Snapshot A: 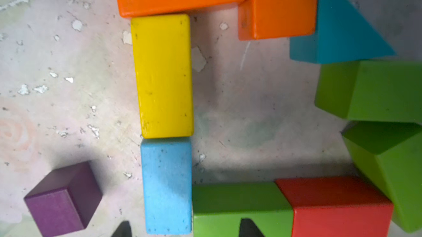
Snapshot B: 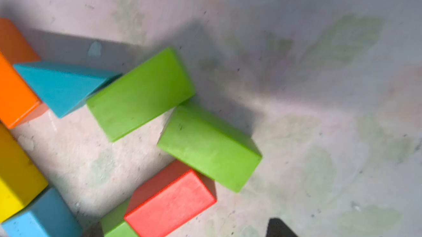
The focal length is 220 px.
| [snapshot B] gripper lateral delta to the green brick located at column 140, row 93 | Left: 24 mm. |
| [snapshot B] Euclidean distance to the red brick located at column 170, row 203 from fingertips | 53 mm. |
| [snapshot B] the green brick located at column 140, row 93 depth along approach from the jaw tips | 53 mm. |
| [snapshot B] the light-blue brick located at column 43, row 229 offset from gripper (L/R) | Left: 100 mm. |
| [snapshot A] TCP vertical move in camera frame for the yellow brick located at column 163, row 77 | Up. |
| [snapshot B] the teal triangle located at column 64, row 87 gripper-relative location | Left: 70 mm / up: 38 mm / forward: 56 mm. |
